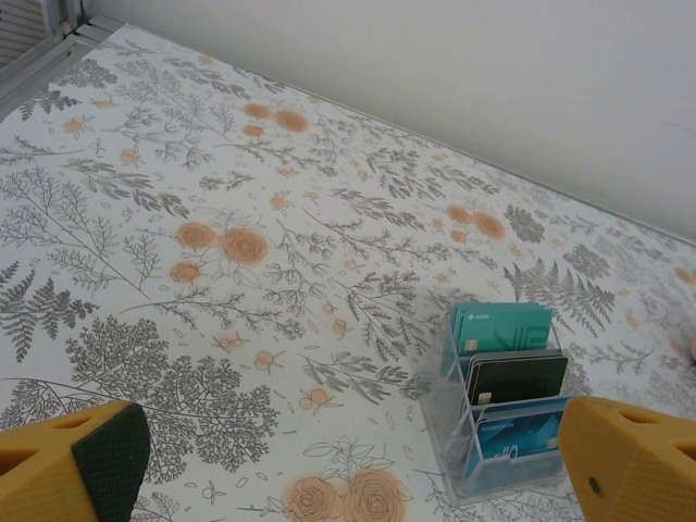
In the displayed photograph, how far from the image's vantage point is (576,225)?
57.4cm

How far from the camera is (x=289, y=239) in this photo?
389 millimetres

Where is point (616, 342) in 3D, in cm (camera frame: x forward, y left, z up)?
(45.4, -29.2, -8.6)

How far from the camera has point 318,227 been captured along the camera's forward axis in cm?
41.1

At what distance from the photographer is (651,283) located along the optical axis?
0.550 meters

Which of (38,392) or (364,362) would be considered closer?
(38,392)

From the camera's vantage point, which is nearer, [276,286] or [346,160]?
[276,286]

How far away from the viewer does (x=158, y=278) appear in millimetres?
323

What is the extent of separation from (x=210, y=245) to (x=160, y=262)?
43mm

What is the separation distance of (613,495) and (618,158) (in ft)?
2.239

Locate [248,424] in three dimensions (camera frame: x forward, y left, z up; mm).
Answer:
(281, 63, -108)

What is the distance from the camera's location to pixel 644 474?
6.8 centimetres

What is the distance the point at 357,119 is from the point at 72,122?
31.7 centimetres

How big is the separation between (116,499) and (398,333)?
0.979ft

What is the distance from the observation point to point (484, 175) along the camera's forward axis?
1.877ft

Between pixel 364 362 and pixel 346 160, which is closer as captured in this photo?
pixel 364 362

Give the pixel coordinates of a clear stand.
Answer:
[501,405]

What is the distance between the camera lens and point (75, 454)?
0.072 metres
